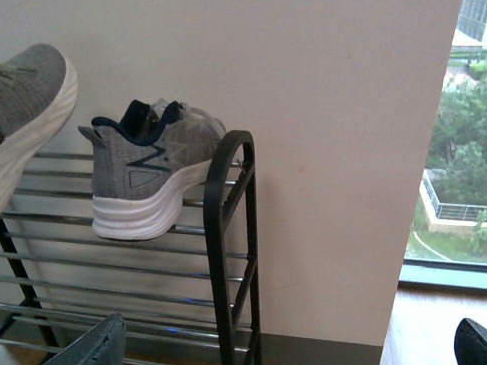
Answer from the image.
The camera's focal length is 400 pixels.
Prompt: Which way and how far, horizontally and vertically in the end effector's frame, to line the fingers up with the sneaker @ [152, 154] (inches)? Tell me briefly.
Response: Go 4.4in to the left and 2.0in down.

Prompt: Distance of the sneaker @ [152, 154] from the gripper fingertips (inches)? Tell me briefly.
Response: Roughly 12.6in.

